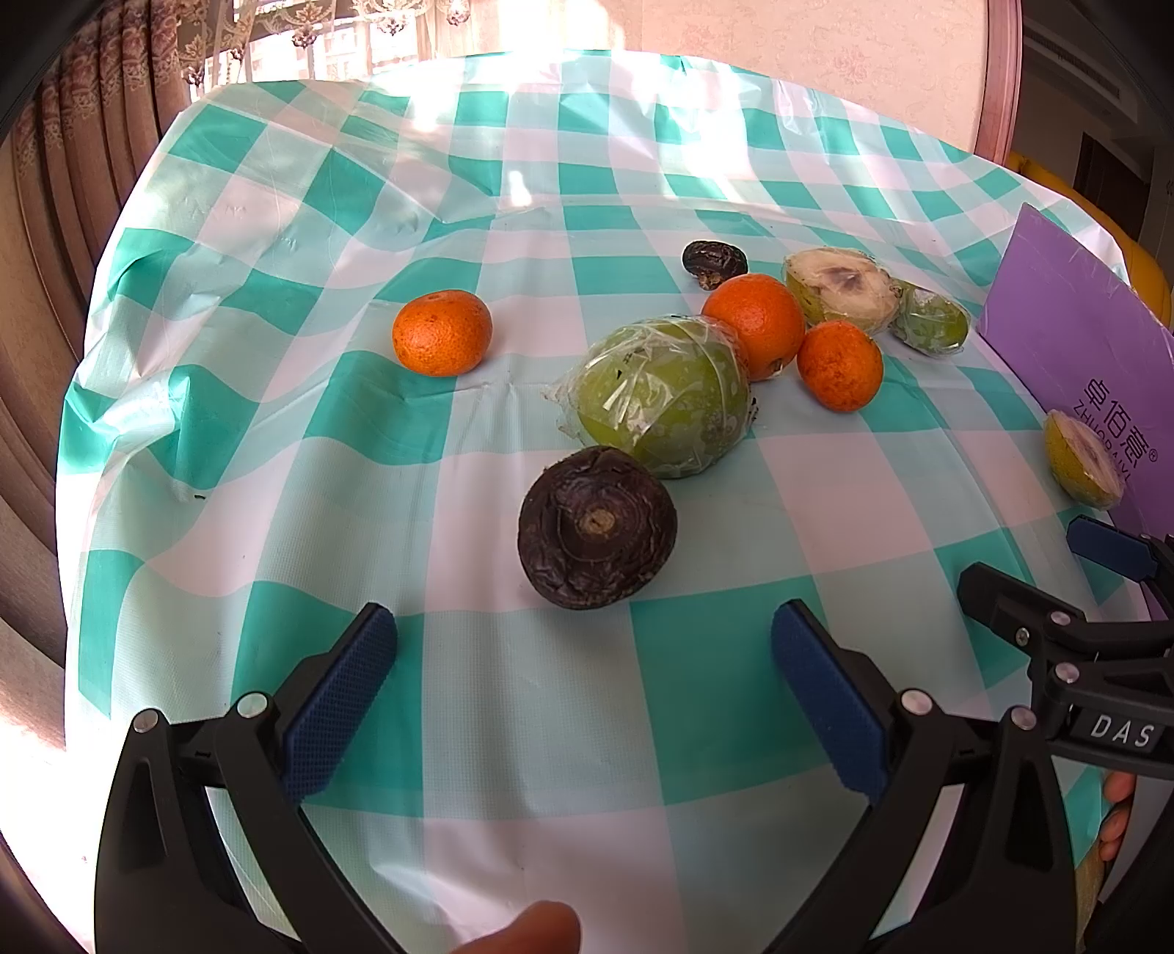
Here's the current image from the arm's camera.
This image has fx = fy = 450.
Of the small dark dried fruit near (715, 263) and the dark brown wrinkled round fruit near (596, 525), is the small dark dried fruit near (715, 263) the one that isn't nearer the camera? Yes.
If the dark brown wrinkled round fruit near (596, 525) and the small dark dried fruit near (715, 263) were slid sideways until both sat on one line of sight from the camera, which would block the view of the other, the dark brown wrinkled round fruit near (596, 525) or the small dark dried fruit near (715, 263)? The dark brown wrinkled round fruit.
